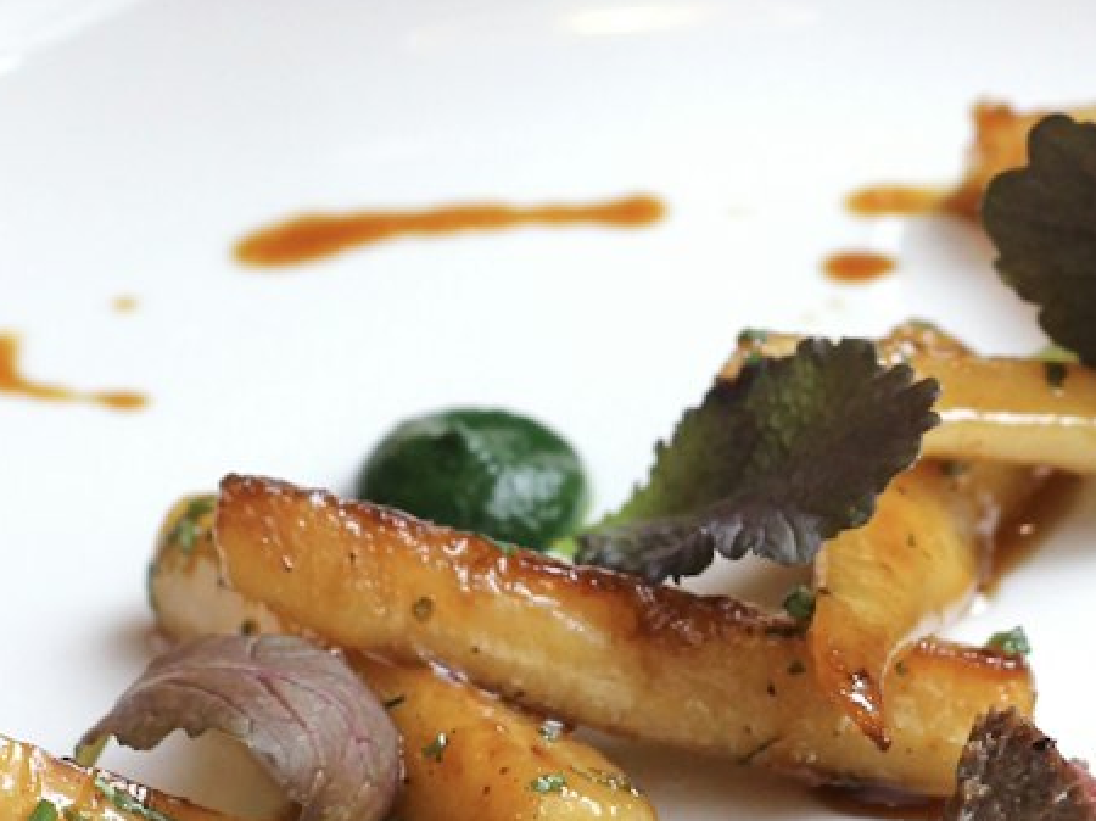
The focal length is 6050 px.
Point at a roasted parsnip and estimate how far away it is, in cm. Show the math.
Position in the image: (597, 641)
Endpoints: (220, 537), (1026, 707)
Size in the image = sqrt((1026 - 220)^2 + (707 - 537)^2) = 824 px
True size: about 7.0 cm
Distance = focal length * true size / size in the image = 6050 * 7.0 / 824 = 51.4 cm
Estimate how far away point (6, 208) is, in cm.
59.5
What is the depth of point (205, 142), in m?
0.604
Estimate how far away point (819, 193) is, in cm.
60.0
